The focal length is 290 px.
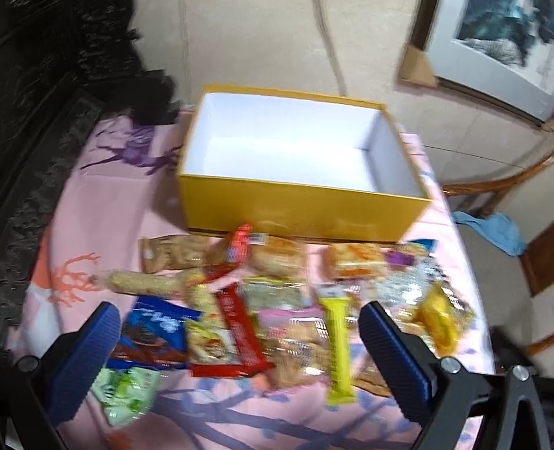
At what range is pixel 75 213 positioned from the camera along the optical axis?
1.286 feet

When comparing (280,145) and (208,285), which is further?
(280,145)

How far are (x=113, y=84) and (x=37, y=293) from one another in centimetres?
40.9

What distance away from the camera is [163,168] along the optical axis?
47.8cm

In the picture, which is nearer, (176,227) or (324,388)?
(324,388)

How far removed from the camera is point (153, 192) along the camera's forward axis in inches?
17.49

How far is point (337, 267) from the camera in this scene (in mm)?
374

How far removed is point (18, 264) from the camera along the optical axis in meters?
0.260

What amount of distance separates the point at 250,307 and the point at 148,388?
15.6 centimetres

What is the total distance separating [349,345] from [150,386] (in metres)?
0.245

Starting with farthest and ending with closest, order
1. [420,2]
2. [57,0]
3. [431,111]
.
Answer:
1. [431,111]
2. [420,2]
3. [57,0]

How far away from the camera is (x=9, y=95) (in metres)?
0.241

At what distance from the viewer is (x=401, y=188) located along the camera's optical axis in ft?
1.405

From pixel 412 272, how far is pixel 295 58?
47.1 centimetres

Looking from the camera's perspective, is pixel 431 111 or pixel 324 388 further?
pixel 431 111

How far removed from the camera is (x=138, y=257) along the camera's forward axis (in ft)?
1.228

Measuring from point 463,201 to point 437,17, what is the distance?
762 millimetres

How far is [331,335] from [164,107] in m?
0.505

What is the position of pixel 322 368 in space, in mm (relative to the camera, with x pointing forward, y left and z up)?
(302, -56, -163)

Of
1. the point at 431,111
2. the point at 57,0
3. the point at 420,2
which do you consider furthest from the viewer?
the point at 431,111

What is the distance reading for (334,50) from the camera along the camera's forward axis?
0.531 m

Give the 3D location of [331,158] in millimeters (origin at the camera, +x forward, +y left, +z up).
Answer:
(540, -106, 125)

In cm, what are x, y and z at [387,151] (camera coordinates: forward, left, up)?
(47.8, -19.7, 12.6)
